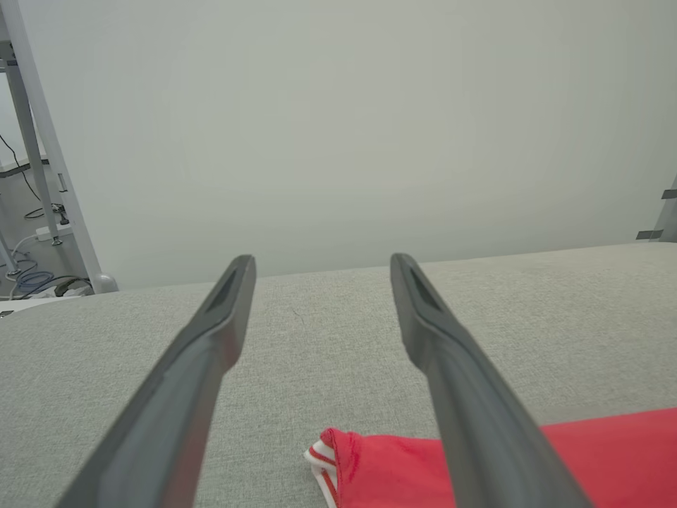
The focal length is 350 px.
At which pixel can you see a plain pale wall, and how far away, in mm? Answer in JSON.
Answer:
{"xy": [352, 127], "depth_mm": 596}

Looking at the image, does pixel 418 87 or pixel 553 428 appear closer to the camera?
pixel 553 428

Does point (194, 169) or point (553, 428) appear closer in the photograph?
point (553, 428)

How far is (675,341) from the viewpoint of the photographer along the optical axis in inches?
13.57

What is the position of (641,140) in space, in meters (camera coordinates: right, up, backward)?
(0.575, 0.215, -0.672)

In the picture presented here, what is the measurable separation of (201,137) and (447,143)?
43.7 cm

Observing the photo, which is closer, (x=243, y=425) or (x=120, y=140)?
(x=243, y=425)

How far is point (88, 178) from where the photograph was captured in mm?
584

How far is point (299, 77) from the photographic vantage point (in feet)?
1.792

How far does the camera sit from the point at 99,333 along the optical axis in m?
0.350

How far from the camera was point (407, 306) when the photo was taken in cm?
9.3

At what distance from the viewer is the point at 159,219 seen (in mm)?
638

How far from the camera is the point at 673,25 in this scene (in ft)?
1.886

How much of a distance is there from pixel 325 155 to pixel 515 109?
0.342 meters

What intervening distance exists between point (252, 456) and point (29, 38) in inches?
26.66

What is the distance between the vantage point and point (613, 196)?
725mm

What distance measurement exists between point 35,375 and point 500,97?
747 mm

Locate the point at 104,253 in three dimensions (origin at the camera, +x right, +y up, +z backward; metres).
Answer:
(-0.479, 0.000, -0.662)
